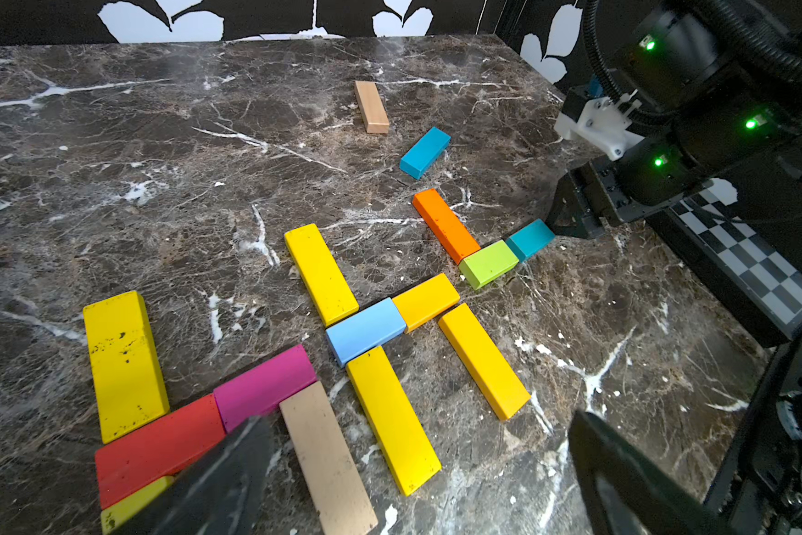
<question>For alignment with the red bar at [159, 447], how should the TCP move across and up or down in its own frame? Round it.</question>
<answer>left: 15cm, down: 9cm</answer>
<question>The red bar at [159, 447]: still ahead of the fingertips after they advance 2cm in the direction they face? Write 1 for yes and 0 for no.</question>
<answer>1</answer>
